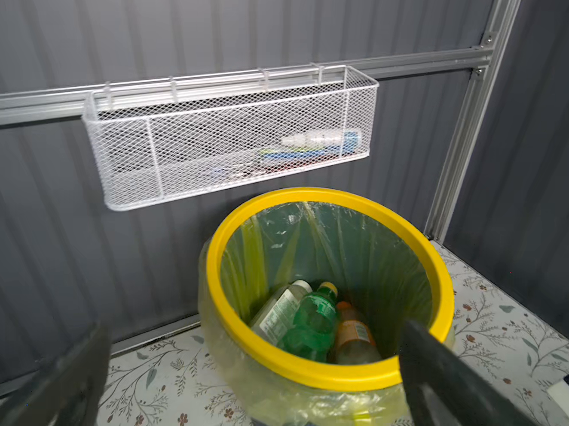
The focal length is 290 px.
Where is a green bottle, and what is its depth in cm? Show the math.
Position in the image: (308, 341)
Endpoints: (296, 312), (335, 328)
Size in the image = √((335 − 296)² + (328 − 312)²) = 42 px
True size ≈ 5.9 cm
Distance = focal length × true size ÷ size in the image = 290 × 5.9 ÷ 42 = 40.7 cm
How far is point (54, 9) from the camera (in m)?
0.350
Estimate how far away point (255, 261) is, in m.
0.453
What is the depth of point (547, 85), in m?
0.557
